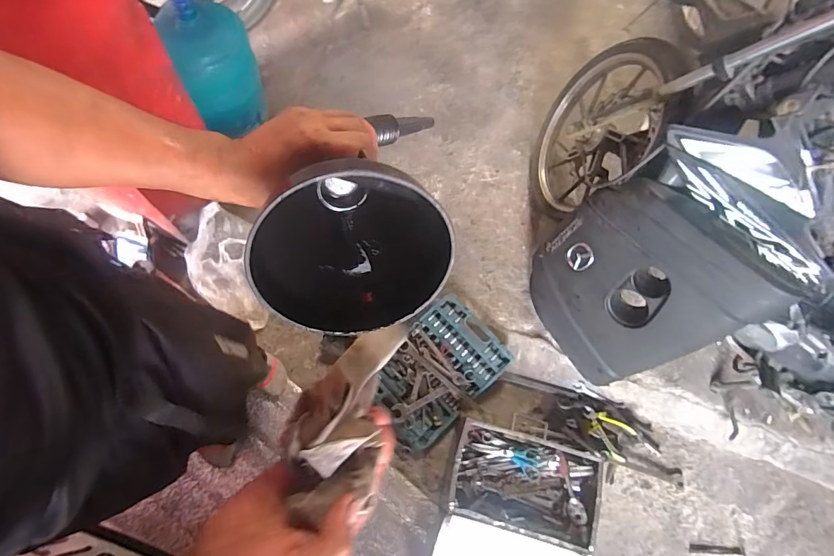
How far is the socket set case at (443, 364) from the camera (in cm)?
125.7
